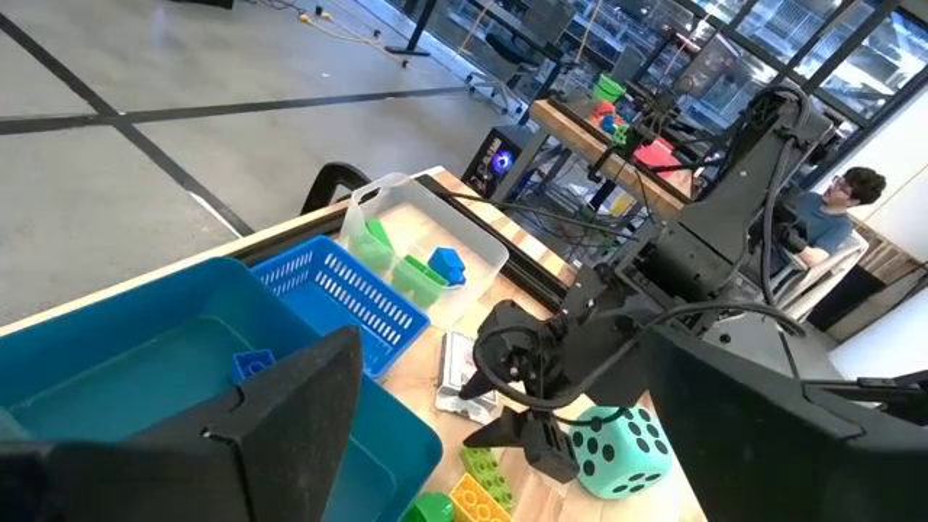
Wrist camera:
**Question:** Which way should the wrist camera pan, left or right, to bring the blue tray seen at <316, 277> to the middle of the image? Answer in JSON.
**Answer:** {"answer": "left"}

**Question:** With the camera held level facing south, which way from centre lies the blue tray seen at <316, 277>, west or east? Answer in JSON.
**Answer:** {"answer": "east"}

